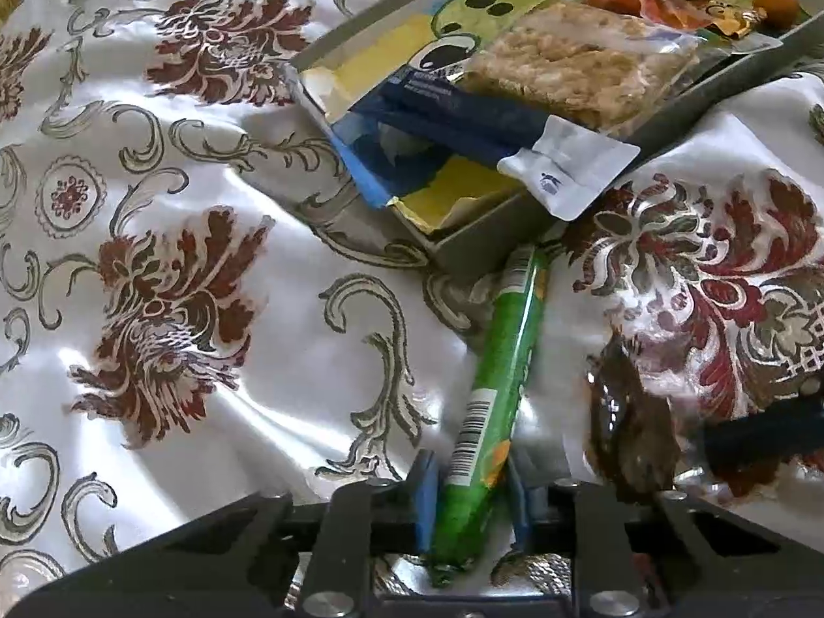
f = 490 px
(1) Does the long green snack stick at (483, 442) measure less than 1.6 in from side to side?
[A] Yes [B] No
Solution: A
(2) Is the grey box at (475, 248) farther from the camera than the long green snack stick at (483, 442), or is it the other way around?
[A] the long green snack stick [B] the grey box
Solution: B
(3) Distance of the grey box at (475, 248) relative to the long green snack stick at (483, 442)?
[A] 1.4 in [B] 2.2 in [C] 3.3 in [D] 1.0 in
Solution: C
